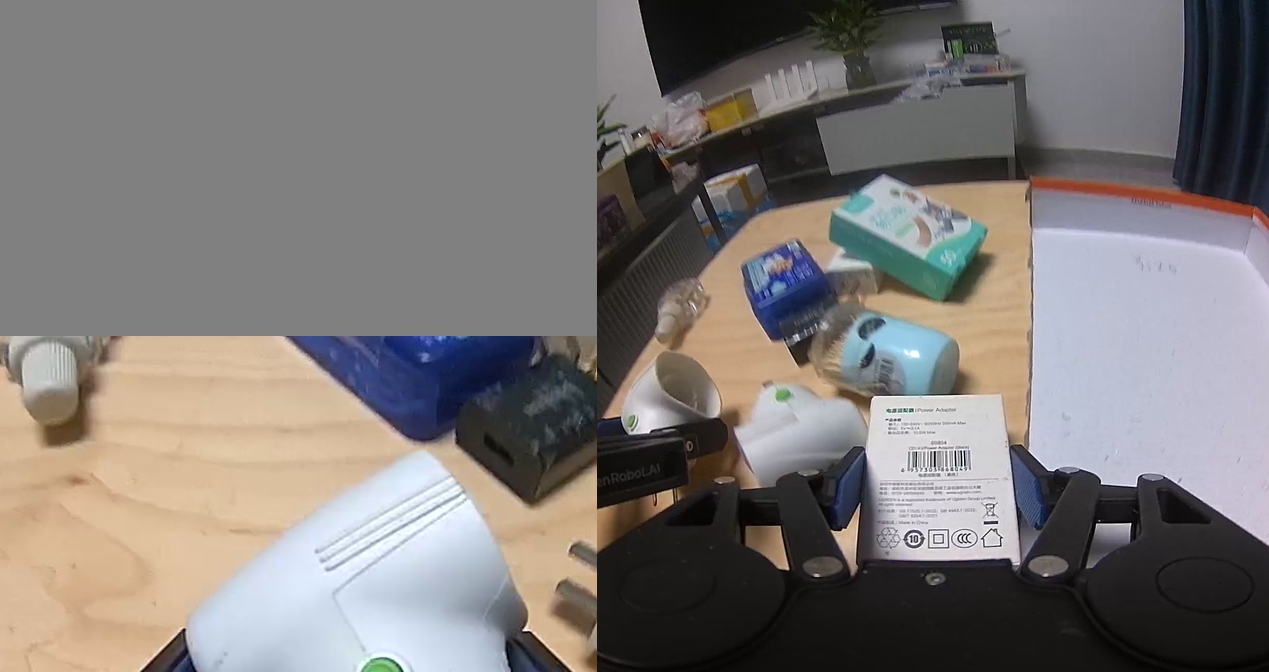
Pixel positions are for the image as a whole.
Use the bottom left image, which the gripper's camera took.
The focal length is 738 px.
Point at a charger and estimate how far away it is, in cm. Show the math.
Pixel: (541, 424)
Edge pixels: (512, 379), (579, 474)
Apparent span = √((579 − 512)² + (474 − 379)²) = 116 px
True span ≈ 3.2 cm
Distance from the camera = focal length × true span / apparent span = 738 × 3.2 / 116 = 20.4 cm
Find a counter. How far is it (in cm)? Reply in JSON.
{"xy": [162, 493], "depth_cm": 18.6}
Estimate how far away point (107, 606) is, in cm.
16.2
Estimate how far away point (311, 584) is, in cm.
11.5
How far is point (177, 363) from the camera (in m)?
0.22
